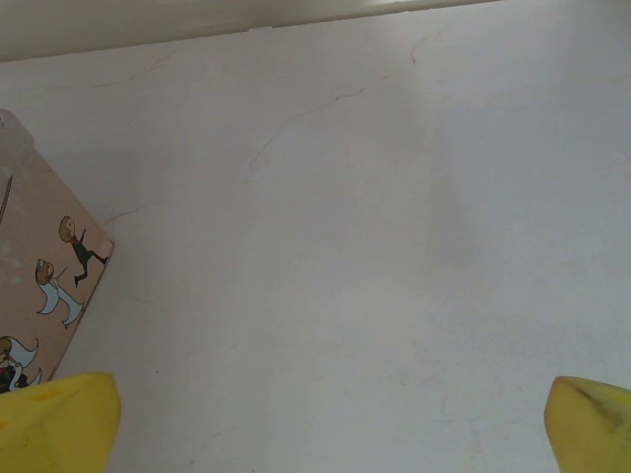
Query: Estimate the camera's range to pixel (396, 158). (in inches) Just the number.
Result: 10.0
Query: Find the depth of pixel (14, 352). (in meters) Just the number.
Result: 0.175
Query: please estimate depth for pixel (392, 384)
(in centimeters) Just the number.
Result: 16.9
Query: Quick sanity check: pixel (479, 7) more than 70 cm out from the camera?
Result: No.
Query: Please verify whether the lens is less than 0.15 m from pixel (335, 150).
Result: No.
